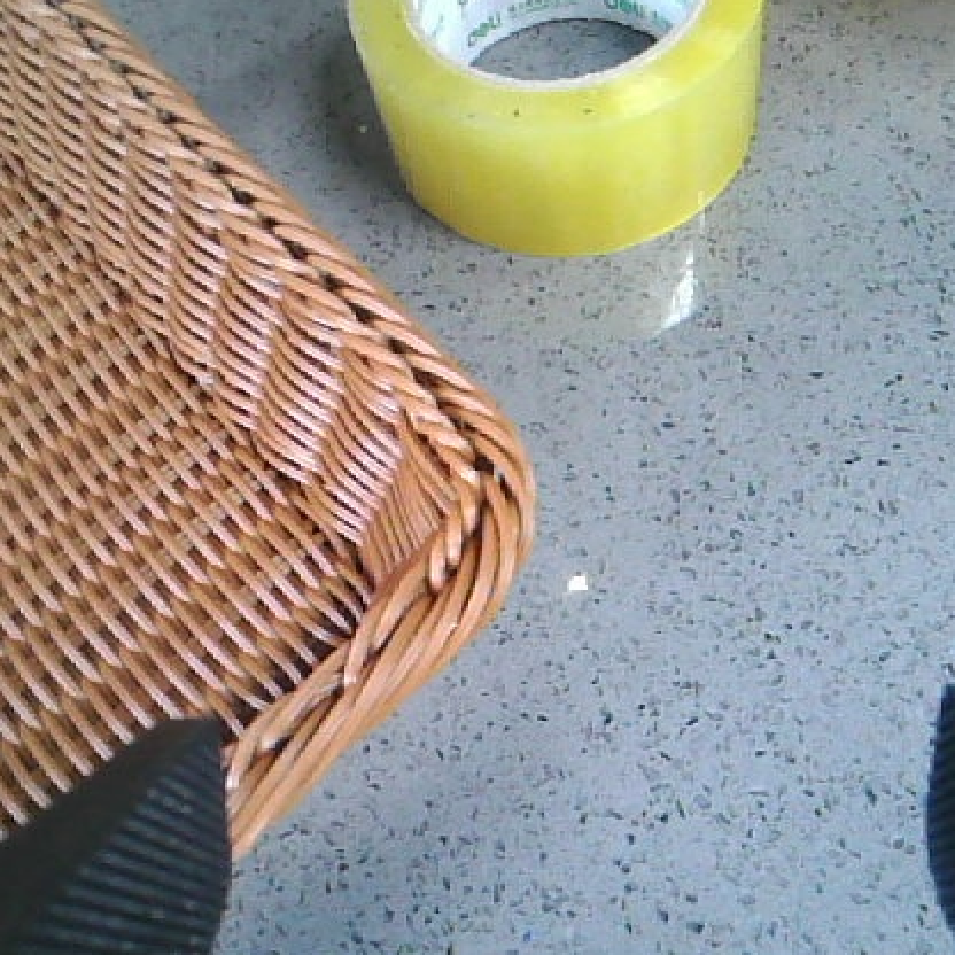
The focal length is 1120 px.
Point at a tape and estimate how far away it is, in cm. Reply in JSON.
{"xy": [556, 104], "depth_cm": 28.0}
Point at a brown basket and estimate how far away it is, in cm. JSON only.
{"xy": [127, 446], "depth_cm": 28.7}
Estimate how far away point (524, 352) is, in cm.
30.6
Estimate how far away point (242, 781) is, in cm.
18.9
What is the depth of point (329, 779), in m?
0.255
